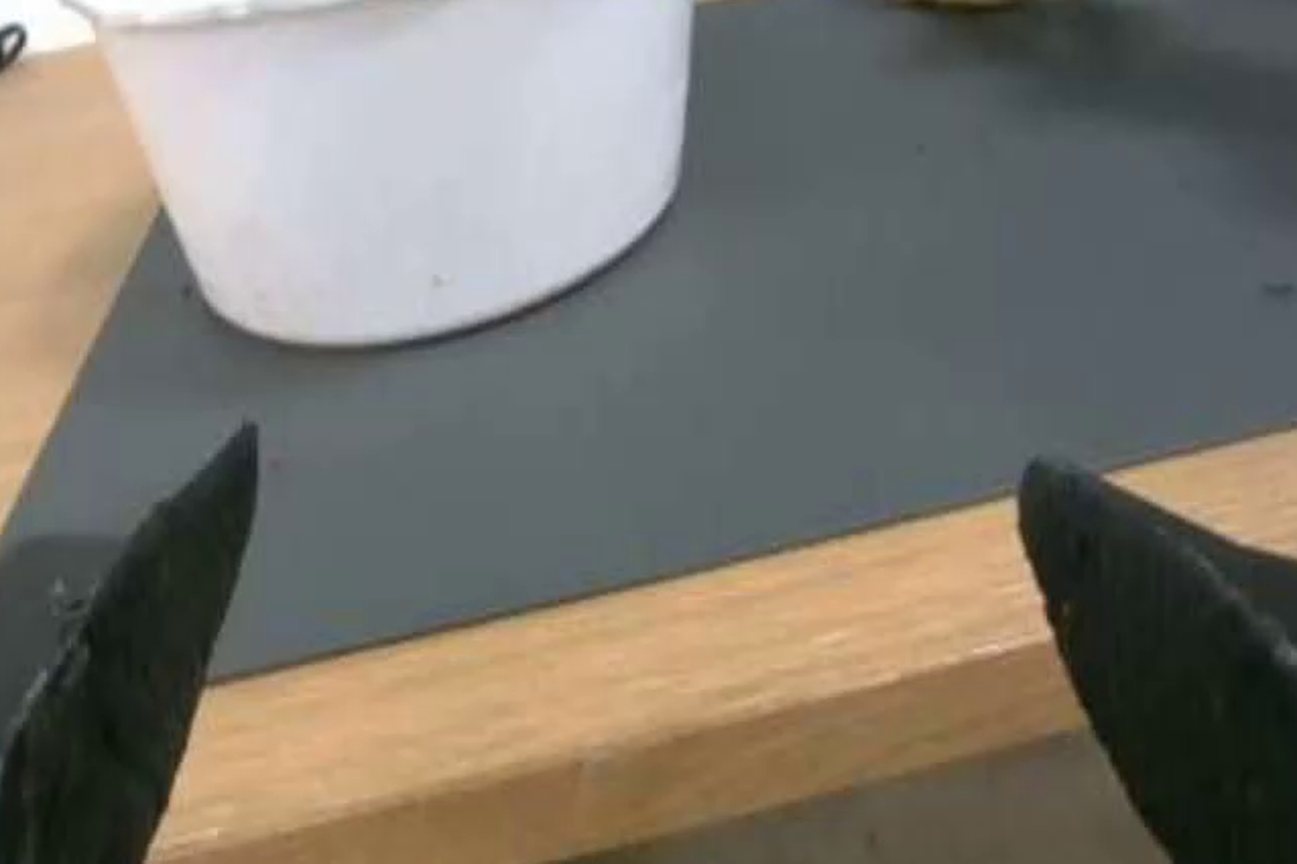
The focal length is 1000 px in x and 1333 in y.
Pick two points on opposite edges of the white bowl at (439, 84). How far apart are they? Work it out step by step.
Actual size: about 17.6 cm
Opposite edges: (145, 151), (691, 28)
Apparent size = sqrt((691 - 145)^2 + (151 - 28)^2) = 560 px
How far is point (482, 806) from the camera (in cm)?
20.4
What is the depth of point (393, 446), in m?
0.281
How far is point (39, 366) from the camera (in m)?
0.353
